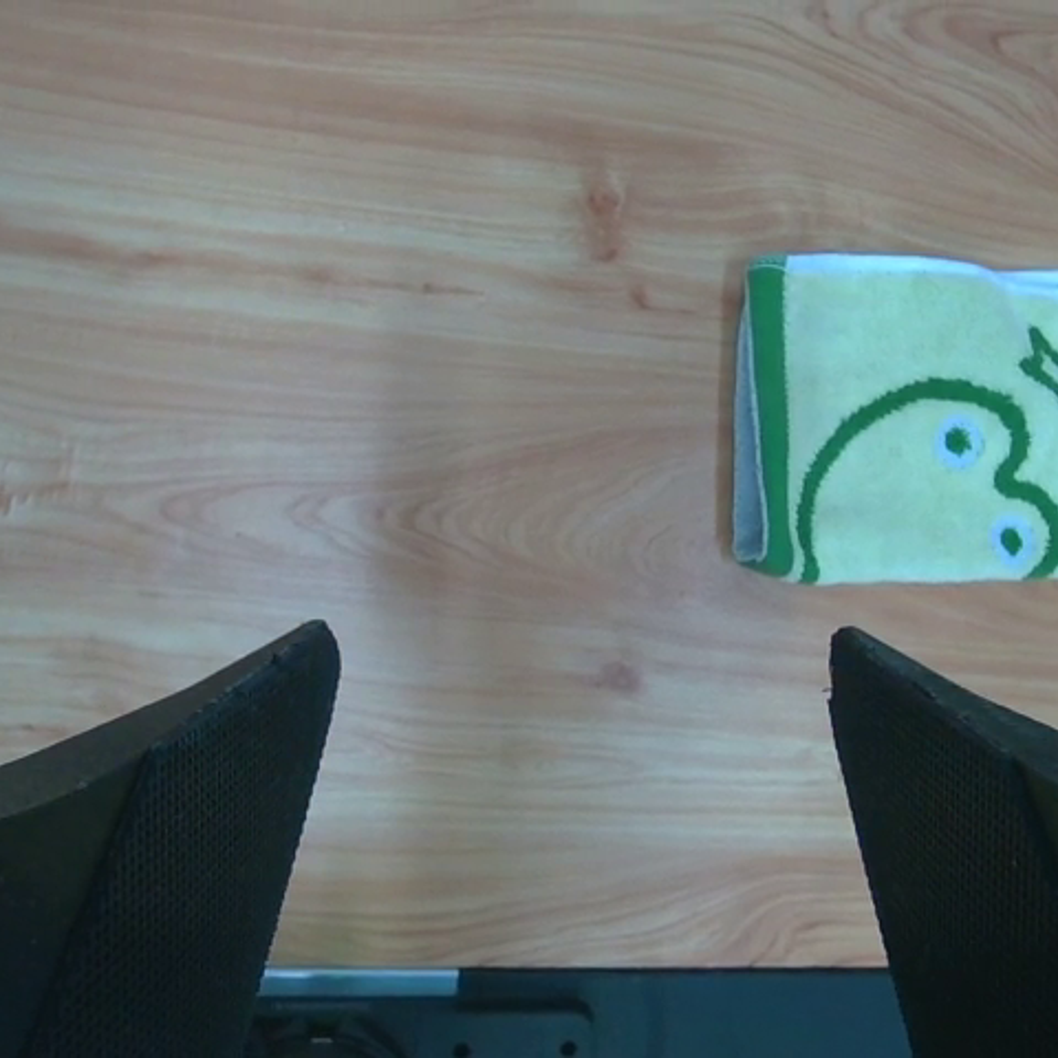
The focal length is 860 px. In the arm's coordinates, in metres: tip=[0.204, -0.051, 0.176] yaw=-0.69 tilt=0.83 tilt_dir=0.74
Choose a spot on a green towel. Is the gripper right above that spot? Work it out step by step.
Green towel: pixel (948, 419)
Spot straight below the gripper: (514, 571)
Gap right in the image ≈ 0.167 m
Gap up in the image ≈ 0.059 m
Image right, in the arm's axes = (cos(yaw), sin(yaw)) = (cos(-0.69), sin(-0.69)) = (0.771, -0.637)
Image up, in the arm's axes = (-sin(yaw), cos(yaw)) = (0.637, 0.771)
Move = gap right · image right + gap up · image up = 0.167 · (0.771, -0.637) + 0.059 · (0.637, 0.771) = (0.166, -0.061) m
Target = tip + move = (0.204, -0.051) + (0.166, -0.061) = (0.370, -0.112) m
Distance to move = √(0.166² + (-0.061)²) = 0.177 m
Lined up (within 0.02 m)? 0.177 ≥ 0.02, so no
